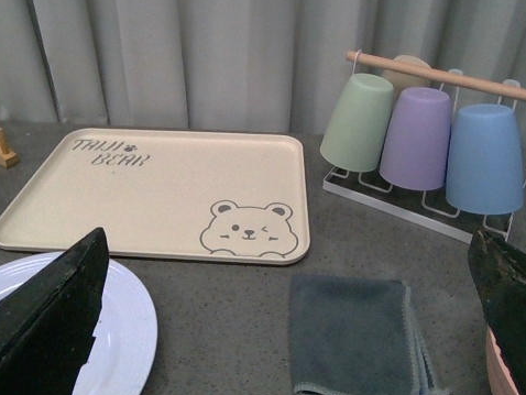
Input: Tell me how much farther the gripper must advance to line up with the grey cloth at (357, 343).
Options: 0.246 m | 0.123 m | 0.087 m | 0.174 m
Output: 0.174 m
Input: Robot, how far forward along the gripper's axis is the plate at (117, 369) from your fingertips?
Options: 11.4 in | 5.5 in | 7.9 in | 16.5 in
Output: 5.5 in
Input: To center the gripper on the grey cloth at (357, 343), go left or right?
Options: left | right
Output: right
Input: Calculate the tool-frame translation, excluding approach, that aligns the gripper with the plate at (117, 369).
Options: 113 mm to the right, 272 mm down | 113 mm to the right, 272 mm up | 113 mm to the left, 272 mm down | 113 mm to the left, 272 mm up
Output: 113 mm to the left, 272 mm down
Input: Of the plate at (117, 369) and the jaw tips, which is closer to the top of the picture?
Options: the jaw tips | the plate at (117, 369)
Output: the jaw tips
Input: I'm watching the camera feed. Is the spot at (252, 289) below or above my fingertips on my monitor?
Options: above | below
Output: below
